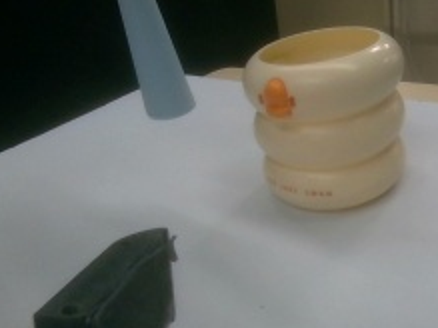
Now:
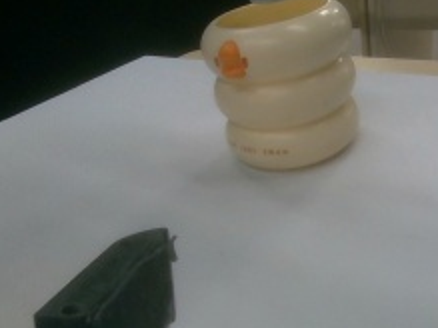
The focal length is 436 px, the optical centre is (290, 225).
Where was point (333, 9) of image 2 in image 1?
[384, 44]
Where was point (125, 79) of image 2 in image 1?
hidden
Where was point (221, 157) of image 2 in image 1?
[256, 191]
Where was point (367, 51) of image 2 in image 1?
hidden
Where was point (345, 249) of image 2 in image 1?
[396, 306]
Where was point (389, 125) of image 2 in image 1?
[433, 162]
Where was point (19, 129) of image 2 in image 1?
[48, 150]
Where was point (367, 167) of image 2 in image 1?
[413, 210]
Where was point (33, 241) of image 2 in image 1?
[62, 278]
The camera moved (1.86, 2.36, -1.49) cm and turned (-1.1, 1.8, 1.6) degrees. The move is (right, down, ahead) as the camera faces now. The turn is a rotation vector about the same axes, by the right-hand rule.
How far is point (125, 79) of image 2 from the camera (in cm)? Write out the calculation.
Match in image 1: hidden, so can't triangulate
Depth by eye ≈ 55.0 cm
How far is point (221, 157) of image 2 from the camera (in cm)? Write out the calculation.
Match in image 1: (256, 191)
Lens distortion: small
Corrected for the turn = (256, 191) rotated by (1.1, -1.8, -1.6) degrees = (241, 184)
Shift in y = 184 − 157 = 27 px
Pixels from centre = 184 − 225 = -41 px
Depth = (focal length × move down − pixels from centre × move ahead) / shift = (436 × 2.36 − (-41) × (-1.49)) / 27 = (1028.96 − 61.09) / 27 = 967.87 / 27 = 35.8 cm
